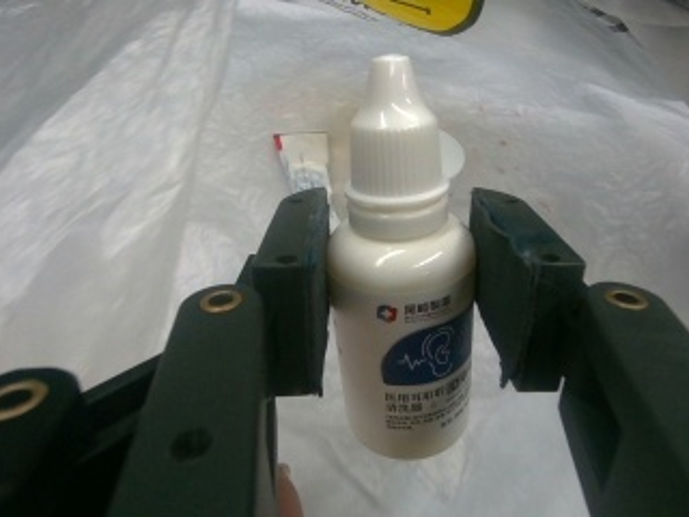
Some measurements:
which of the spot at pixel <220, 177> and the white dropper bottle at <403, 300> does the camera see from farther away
spot at pixel <220, 177>
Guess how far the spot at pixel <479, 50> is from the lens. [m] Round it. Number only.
0.37
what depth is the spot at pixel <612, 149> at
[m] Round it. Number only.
0.30
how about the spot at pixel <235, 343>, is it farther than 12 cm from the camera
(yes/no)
no
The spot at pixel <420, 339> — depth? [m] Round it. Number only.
0.10
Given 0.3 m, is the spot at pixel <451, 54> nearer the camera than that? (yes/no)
no
